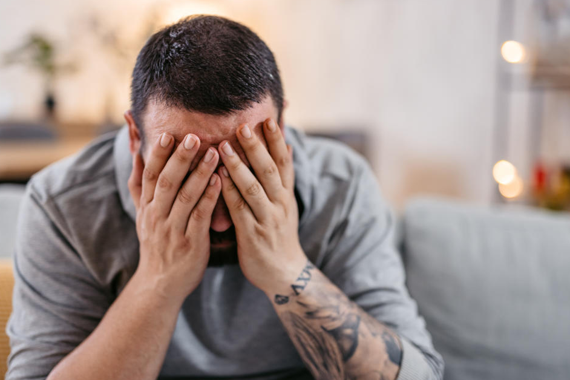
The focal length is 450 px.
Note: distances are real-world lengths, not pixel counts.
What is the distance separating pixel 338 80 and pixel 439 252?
6.34 feet

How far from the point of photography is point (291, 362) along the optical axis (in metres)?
0.85

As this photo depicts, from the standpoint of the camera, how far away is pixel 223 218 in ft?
2.33

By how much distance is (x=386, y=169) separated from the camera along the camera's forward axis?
2.71 metres

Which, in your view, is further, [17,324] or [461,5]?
[461,5]

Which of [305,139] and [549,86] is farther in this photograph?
[549,86]

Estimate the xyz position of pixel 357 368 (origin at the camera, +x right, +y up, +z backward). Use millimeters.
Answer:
(113, -278, -696)

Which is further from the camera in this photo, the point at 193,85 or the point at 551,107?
the point at 551,107

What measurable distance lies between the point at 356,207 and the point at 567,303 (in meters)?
0.49

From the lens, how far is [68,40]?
2.64m

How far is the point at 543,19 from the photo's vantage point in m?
2.03

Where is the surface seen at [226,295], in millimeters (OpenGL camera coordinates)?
(-108, -193, -815)

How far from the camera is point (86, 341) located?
0.68 m

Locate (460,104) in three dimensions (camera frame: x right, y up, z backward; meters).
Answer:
(0.98, 0.48, -2.49)

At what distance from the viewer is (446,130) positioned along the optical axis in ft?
8.33

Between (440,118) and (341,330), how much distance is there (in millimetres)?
2101

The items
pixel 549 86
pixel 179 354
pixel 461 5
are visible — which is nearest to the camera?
pixel 179 354

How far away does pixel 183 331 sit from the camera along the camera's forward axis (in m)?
0.81

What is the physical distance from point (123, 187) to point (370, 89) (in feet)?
7.10

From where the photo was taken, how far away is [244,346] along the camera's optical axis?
2.67 feet

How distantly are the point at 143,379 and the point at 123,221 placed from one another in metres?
0.26

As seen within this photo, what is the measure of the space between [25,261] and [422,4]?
7.95 feet

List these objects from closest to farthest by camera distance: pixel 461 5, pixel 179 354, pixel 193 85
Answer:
pixel 193 85, pixel 179 354, pixel 461 5
